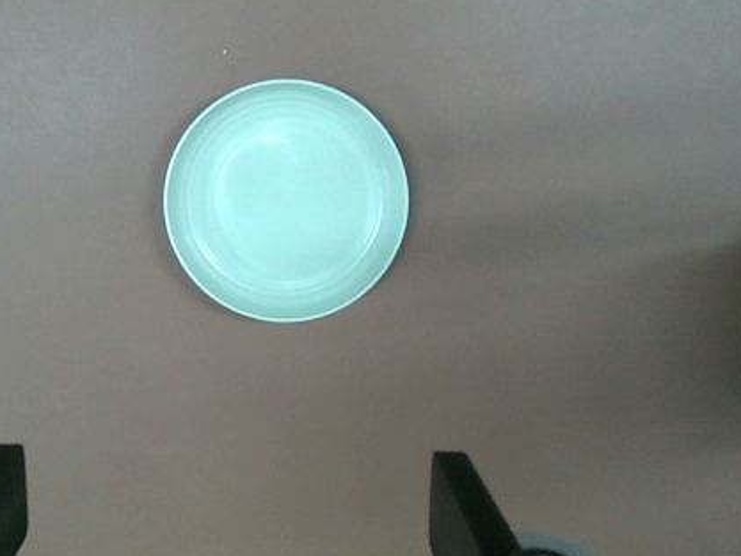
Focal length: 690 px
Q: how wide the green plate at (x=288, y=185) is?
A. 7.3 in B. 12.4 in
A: A
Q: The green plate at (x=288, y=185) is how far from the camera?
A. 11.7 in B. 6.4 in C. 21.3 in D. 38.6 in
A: C
